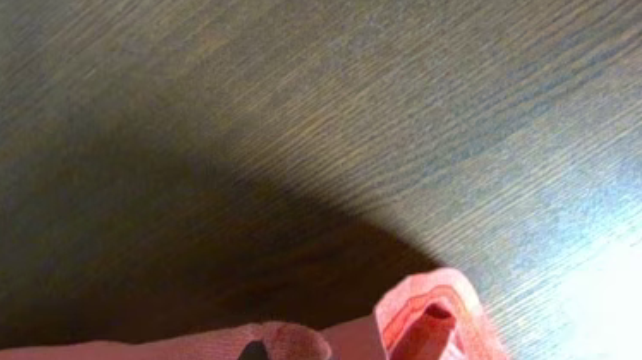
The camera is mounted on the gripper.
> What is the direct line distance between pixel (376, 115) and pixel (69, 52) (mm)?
187 millimetres
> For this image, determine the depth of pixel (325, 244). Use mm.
317 millimetres
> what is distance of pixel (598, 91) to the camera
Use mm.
298 millimetres
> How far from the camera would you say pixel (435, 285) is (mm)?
304 millimetres
